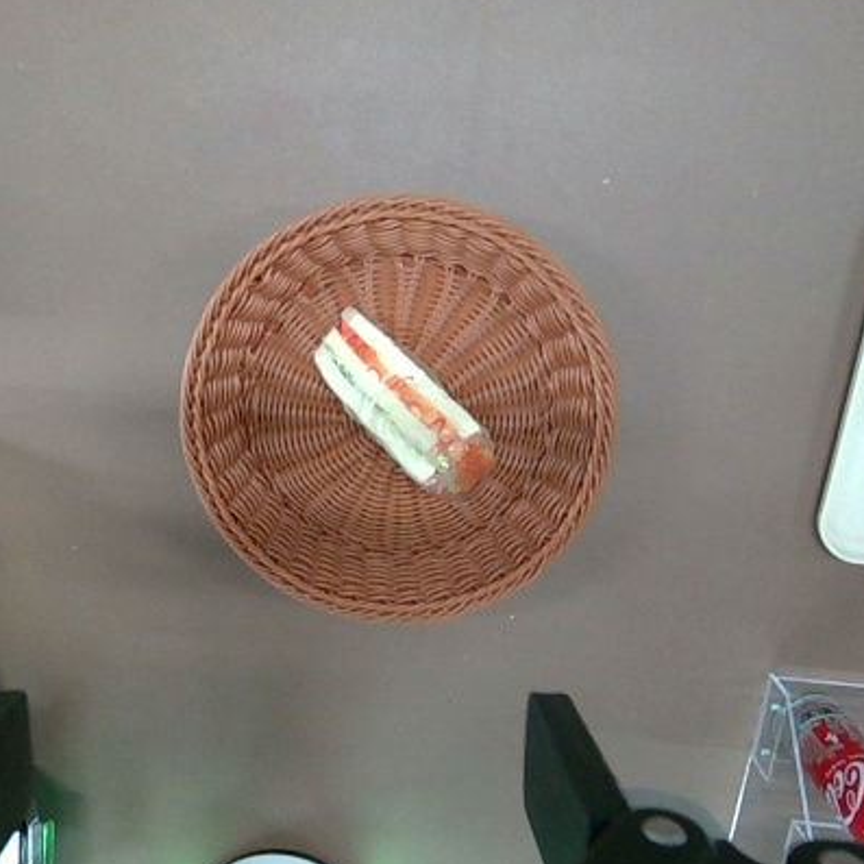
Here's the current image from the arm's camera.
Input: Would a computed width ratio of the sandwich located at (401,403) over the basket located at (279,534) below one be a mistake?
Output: No.
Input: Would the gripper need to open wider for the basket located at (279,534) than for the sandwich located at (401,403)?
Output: Yes.
